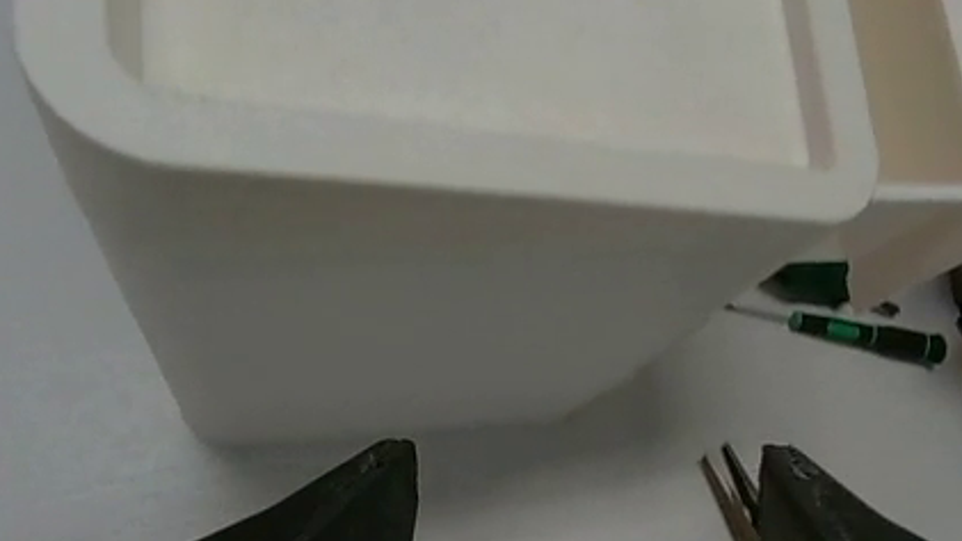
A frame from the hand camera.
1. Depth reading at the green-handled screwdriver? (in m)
I'd say 0.526 m.
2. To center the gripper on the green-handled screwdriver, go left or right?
Right, I think.
